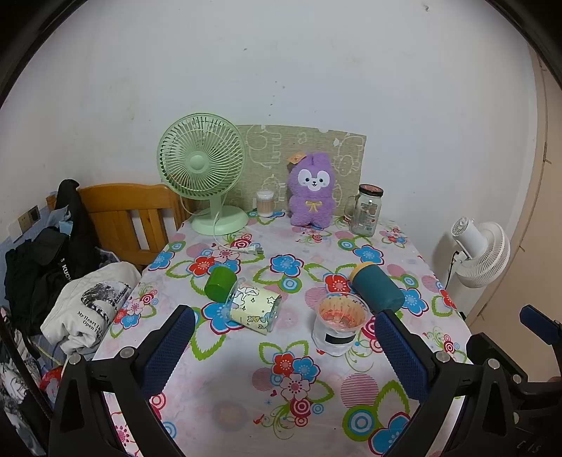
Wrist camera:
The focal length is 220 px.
Looking at this photo, what's the depth of the green cup located at 220,283, in millimeters? Answer in JSON.

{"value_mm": 352}

Identify whichever of the teal cup located at 377,288 and the wooden chair located at 112,225 lies farther from the camera. Answer in JSON.

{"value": "wooden chair"}

Distance, the cotton swab box located at 265,203 to the teal cup located at 377,288, in millimeters? Answer in JSON.

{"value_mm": 429}

